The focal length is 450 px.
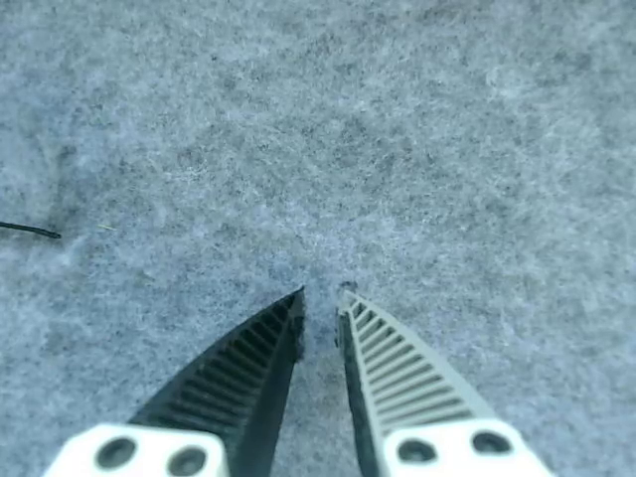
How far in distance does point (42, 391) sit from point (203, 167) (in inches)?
3.45

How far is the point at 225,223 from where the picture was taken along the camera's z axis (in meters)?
0.138

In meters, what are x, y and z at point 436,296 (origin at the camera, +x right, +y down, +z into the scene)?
(0.034, 0.017, 0.130)

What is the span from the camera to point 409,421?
8.3cm

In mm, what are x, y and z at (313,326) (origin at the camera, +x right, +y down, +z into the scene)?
(-1, 27, 134)

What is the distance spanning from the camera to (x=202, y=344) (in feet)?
0.452

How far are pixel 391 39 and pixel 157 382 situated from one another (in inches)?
4.98

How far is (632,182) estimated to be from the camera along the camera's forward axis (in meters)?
0.126

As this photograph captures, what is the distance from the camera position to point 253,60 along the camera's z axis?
14.0 centimetres

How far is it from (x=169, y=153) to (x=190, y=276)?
3.9 cm

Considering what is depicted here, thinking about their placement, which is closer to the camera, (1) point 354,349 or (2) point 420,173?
(1) point 354,349

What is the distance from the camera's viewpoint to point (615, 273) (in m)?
0.125

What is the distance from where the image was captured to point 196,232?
139mm

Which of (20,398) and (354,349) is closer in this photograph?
(354,349)

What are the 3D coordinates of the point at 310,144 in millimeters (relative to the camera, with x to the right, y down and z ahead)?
(-2, -28, 137)

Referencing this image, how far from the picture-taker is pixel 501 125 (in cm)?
13.1

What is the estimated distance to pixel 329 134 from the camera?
136 mm

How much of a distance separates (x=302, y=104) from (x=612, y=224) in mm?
95

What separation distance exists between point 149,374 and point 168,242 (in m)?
0.041

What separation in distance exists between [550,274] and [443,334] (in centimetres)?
3.4
